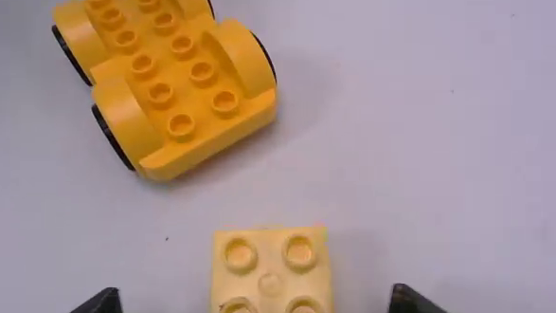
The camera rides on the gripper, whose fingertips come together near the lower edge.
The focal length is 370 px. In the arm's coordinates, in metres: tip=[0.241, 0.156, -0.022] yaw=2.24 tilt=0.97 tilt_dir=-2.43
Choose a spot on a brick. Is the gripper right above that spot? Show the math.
Brick: pixel (274, 309)
Where the gripper would land: (256, 306)
Offset right in the picture ≈ 0.004 m
Offset up in the picture ≈ -0.001 m
Picture right, in the arm's axes = (cos(yaw), sin(yaw)) = (cos(2.24), sin(2.24)) = (-0.620, 0.784)
Picture up, in the arm's axes = (-sin(yaw), cos(yaw)) = (-0.784, -0.620)
Move = offset right * picture right + offset up * picture up = 0.004 * (-0.620, 0.784) + (-0.001) * (-0.784, -0.620) = (-0.002, 0.004) m
Goal = tip + move = (0.241, 0.156) + (-0.002, 0.004) = (0.239, 0.160) m
Length of the move = sqrt((-0.002)^2 + 0.004^2) = 0.004 m
Lined up (within 0.02 m)? 0.004 < 0.02, so yes
